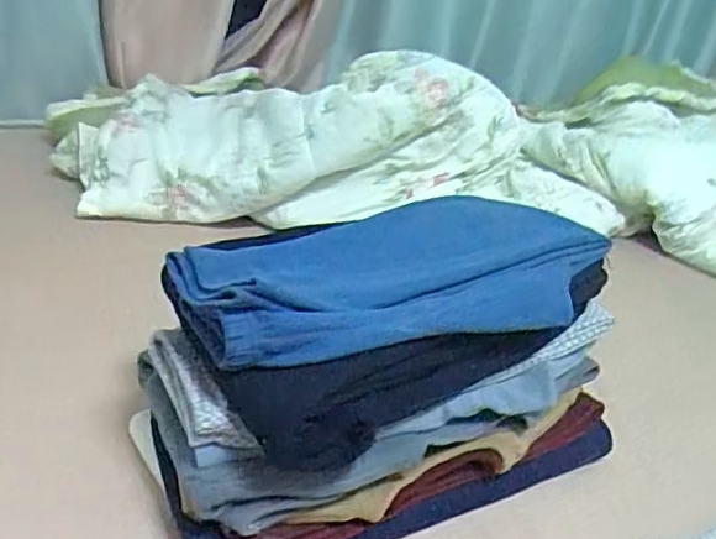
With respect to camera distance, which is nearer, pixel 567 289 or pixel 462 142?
pixel 567 289

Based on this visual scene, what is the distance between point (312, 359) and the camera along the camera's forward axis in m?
0.52

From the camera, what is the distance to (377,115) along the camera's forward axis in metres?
0.95

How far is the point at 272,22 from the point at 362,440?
0.96 meters

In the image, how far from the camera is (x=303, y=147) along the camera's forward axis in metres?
0.99

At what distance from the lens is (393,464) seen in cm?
58.2

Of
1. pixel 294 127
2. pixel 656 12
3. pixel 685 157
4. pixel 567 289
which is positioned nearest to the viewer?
pixel 567 289

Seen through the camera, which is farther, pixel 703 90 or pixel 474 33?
pixel 474 33

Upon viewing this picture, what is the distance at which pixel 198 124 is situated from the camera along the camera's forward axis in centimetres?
114.5

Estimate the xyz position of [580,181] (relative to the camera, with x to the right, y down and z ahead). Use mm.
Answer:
(347, -137, 1145)

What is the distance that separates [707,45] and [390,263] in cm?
132.4

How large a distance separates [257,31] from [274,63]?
7.5cm

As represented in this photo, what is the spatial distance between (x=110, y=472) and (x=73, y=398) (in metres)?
0.14

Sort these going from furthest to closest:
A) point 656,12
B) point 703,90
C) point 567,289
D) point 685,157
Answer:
1. point 656,12
2. point 703,90
3. point 685,157
4. point 567,289

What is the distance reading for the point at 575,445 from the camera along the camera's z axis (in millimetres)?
702

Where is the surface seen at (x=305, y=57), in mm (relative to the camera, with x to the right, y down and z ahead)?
(-98, -395, 1375)

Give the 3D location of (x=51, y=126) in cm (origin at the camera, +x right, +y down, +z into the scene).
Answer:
(-51.8, -24.1, 124.2)

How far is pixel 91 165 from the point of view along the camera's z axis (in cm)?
111.8

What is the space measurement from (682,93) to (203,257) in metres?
0.99

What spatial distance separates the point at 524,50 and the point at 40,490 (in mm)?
1265

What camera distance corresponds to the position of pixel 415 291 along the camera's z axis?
1.870 ft

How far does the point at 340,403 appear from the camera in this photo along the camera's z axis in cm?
53.0

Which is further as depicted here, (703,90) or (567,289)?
(703,90)
